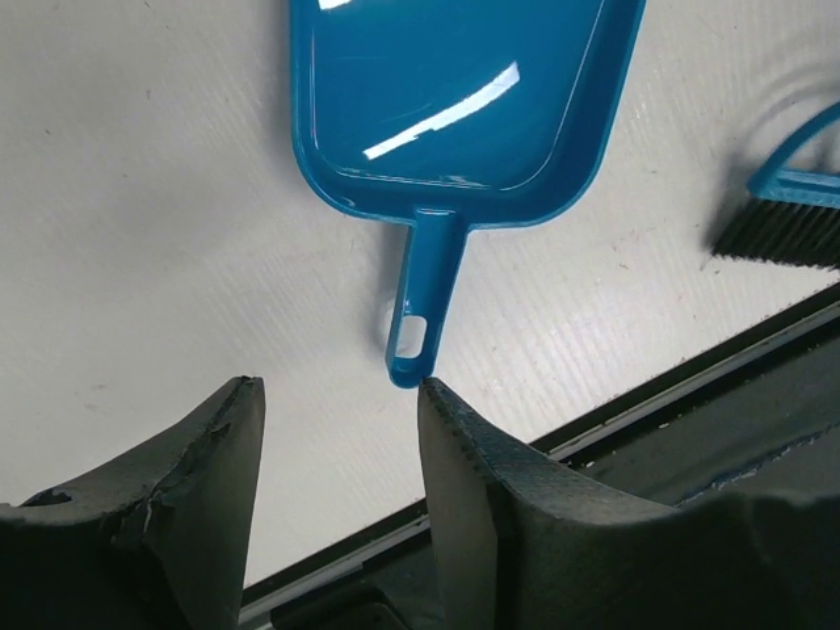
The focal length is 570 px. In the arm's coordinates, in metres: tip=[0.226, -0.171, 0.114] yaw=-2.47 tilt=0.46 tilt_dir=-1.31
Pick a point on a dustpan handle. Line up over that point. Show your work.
Dustpan handle: at (437, 235)
Spot straight below the gripper: (300, 263)
Gap right in the picture ~ 0.052 m
Gap up in the picture ~ 0.014 m
Picture right, in the arm's axes = (cos(yaw), sin(yaw)) = (cos(-2.47), sin(-2.47)) = (-0.783, -0.622)
Picture up, in the arm's axes = (-sin(yaw), cos(yaw)) = (0.622, -0.783)
Move = gap right * picture right + gap up * picture up = 0.052 * (-0.783, -0.622) + 0.014 * (0.622, -0.783) = (-0.032, -0.043) m
Target = tip + move = (0.226, -0.171) + (-0.032, -0.043) = (0.194, -0.214) m
Length of the move = sqrt((-0.032)**2 + (-0.043)**2) = 0.054 m
Lined up before the move (within 0.02 m)? 0.054 >= 0.02, so no
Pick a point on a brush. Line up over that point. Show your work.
Brush: at (815, 217)
Spot straight below the gripper: (300, 263)
Gap right in the picture ~ 0.234 m
Gap up in the picture ~ 0.011 m
Picture right, in the arm's axes = (cos(yaw), sin(yaw)) = (cos(-2.47), sin(-2.47)) = (-0.783, -0.622)
Picture up, in the arm's axes = (-sin(yaw), cos(yaw)) = (0.622, -0.783)
Move = gap right * picture right + gap up * picture up = 0.234 * (-0.783, -0.622) + 0.011 * (0.622, -0.783) = (-0.176, -0.154) m
Target = tip + move = (0.226, -0.171) + (-0.176, -0.154) = (0.050, -0.325) m
Length of the move = sqrt((-0.176)**2 + (-0.154)**2) = 0.234 m
Lined up before the move (within 0.02 m)? 0.234 >= 0.02, so no
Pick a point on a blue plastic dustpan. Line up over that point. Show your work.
Blue plastic dustpan: at (456, 95)
Spot straight below the gripper: (300, 263)
Gap right in the picture ~ 0.061 m
Gap up in the picture ~ 0.064 m
Picture right, in the arm's axes = (cos(yaw), sin(yaw)) = (cos(-2.47), sin(-2.47)) = (-0.783, -0.622)
Picture up, in the arm's axes = (-sin(yaw), cos(yaw)) = (0.622, -0.783)
Move = gap right * picture right + gap up * picture up = 0.061 * (-0.783, -0.622) + 0.064 * (0.622, -0.783) = (-0.008, -0.088) m
Target = tip + move = (0.226, -0.171) + (-0.008, -0.088) = (0.218, -0.259) m
Length of the move = sqrt((-0.008)**2 + (-0.088)**2) = 0.088 m
Lined up before the move (within 0.02 m)? 0.088 >= 0.02, so no
